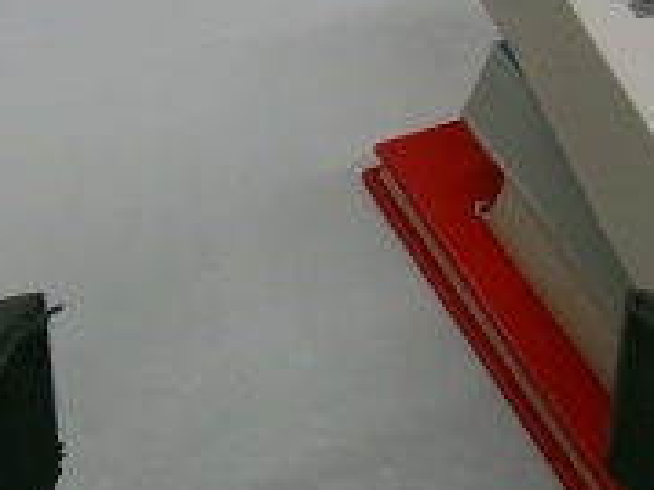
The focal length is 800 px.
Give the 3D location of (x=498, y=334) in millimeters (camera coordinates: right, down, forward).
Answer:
(32, 17, 151)

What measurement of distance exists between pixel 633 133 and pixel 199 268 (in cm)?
8.6

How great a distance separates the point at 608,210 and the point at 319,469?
0.07 m

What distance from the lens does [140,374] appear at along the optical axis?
0.15m

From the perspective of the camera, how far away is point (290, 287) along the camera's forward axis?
16.3cm

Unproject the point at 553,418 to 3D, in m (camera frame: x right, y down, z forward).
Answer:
(0.040, 0.031, 0.143)

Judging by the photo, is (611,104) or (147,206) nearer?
(611,104)

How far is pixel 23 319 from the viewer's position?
86mm

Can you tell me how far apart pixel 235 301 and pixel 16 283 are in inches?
1.75

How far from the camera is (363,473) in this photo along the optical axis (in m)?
0.14

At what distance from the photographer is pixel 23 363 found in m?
0.08

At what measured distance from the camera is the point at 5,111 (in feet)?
0.59

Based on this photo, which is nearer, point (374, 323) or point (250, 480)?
point (250, 480)

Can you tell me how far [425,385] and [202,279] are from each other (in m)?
0.05

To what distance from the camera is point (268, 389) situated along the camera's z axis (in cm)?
14.9

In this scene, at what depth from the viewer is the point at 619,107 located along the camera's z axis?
0.12 m

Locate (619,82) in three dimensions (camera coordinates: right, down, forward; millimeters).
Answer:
(43, -24, 121)

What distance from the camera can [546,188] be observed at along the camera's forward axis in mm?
141

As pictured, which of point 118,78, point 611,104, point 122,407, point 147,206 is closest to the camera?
point 611,104

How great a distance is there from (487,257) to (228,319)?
0.05 meters

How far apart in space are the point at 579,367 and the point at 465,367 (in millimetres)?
21

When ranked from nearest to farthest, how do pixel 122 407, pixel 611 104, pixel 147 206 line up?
pixel 611 104, pixel 122 407, pixel 147 206

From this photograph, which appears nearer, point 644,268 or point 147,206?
point 644,268
